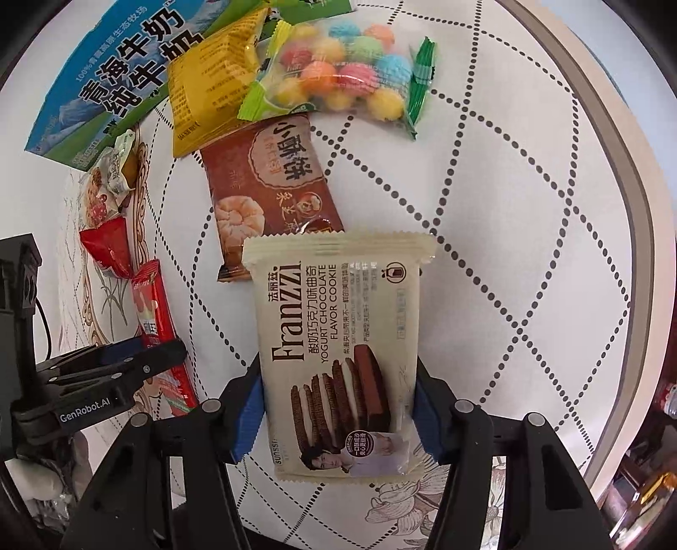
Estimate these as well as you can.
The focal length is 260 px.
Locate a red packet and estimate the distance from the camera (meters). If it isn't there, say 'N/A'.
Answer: <154, 313>, 0.15 m
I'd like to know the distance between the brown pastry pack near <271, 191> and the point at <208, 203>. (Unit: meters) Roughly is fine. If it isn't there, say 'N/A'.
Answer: 0.04 m
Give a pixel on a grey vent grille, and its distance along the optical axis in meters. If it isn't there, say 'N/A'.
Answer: N/A
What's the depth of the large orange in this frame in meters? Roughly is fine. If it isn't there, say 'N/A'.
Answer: N/A
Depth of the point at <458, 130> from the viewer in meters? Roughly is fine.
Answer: 0.09 m
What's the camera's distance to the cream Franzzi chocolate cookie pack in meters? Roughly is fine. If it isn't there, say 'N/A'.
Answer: 0.09 m
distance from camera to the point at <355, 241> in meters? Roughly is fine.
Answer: 0.09 m
